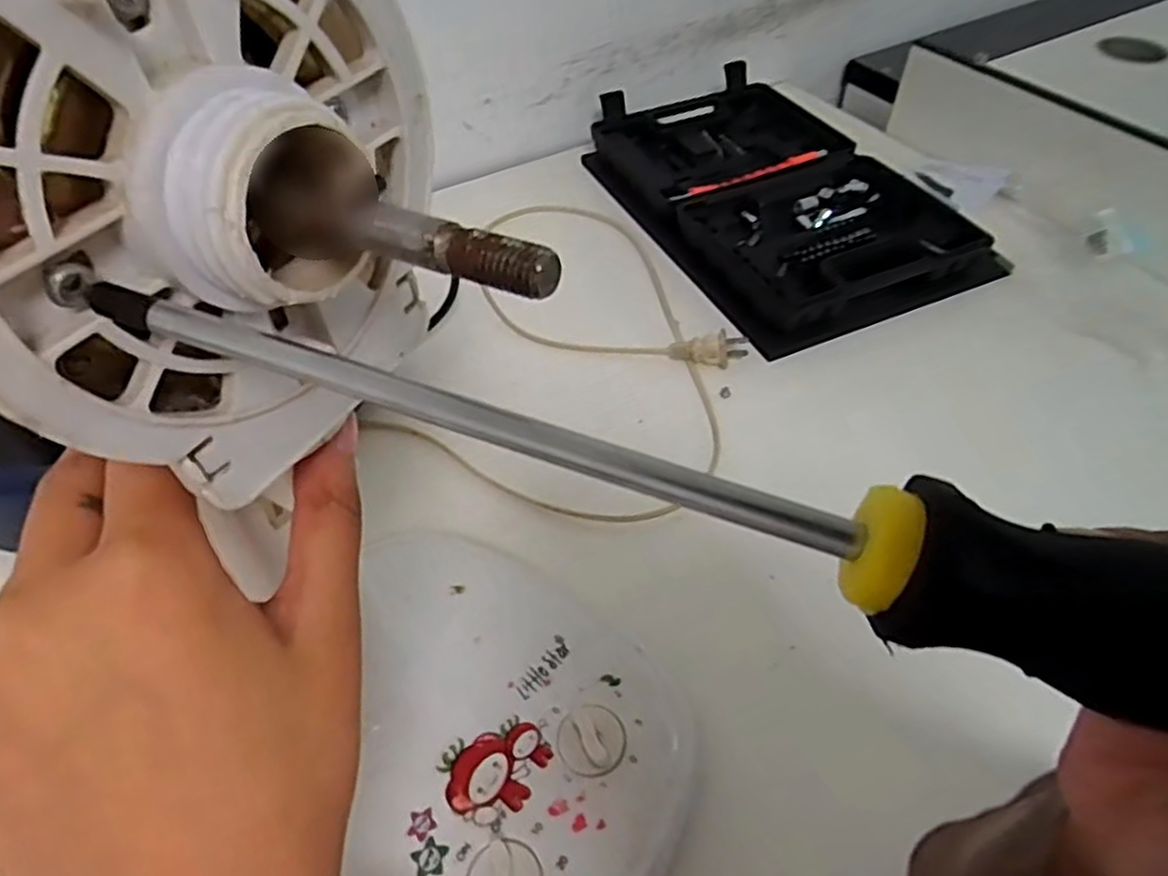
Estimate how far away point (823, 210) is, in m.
0.66
